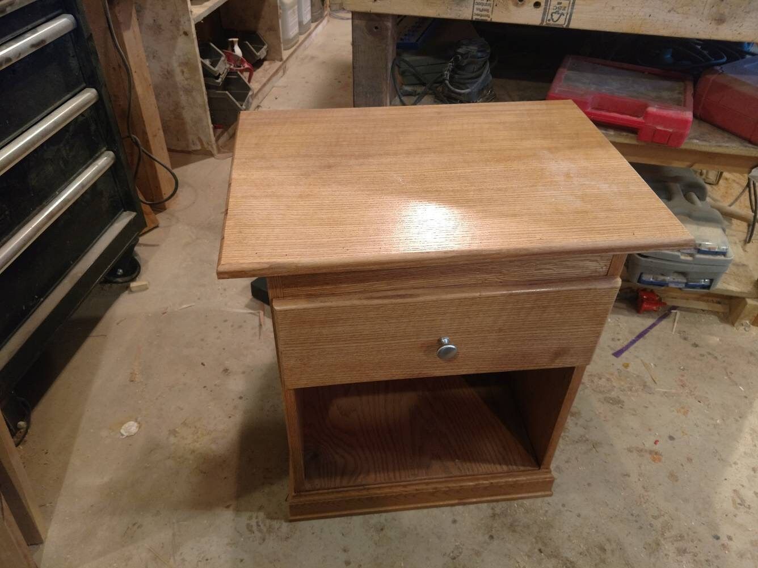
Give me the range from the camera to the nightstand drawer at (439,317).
95.2 centimeters
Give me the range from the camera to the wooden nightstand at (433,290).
93.3 centimeters
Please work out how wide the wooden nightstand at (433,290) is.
59.1 centimeters
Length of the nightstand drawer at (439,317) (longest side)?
43.7 centimeters
